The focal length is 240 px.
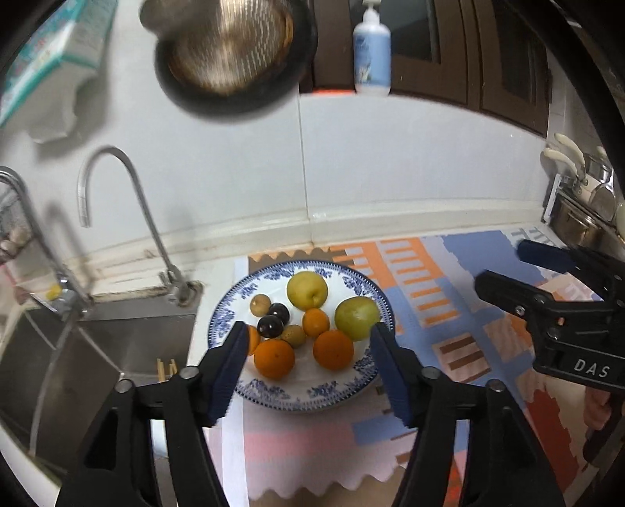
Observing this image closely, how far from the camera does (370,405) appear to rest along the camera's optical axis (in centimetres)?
19.6

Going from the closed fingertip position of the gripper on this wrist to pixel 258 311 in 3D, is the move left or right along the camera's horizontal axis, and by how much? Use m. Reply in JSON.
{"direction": "left", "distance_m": 0.060}

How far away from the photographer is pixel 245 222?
38.9cm

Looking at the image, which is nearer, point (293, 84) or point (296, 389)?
point (296, 389)

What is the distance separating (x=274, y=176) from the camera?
1.149 feet

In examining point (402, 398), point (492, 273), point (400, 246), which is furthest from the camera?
point (400, 246)

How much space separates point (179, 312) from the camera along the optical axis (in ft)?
1.077

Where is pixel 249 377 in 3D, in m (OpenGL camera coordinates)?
(-0.060, -0.113, -0.218)

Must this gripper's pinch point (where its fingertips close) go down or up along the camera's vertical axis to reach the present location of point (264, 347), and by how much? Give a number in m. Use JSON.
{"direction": "down", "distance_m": 0.045}

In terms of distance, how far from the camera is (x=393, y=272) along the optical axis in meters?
0.344

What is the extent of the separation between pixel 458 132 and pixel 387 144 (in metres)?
0.154

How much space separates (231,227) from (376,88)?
0.332m

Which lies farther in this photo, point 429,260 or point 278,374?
point 429,260

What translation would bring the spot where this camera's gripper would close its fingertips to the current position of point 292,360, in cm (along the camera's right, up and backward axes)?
(-1.6, -5.8, -8.9)

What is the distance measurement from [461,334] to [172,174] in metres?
0.469

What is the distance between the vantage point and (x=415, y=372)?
0.076m

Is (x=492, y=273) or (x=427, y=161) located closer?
(x=492, y=273)

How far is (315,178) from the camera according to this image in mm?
362

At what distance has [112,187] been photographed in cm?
29.8

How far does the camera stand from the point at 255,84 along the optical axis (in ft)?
0.759

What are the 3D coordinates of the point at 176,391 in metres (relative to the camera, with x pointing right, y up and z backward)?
(-0.044, -0.042, -0.063)

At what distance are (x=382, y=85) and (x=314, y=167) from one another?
178mm

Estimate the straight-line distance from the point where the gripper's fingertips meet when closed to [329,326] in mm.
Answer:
128

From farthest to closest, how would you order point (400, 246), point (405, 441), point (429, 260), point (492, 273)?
point (400, 246), point (429, 260), point (405, 441), point (492, 273)

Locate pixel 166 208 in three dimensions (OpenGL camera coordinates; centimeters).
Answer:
(-24.2, 9.5, -34.8)

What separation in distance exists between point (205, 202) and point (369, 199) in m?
0.276

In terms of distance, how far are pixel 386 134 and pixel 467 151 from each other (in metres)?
0.183
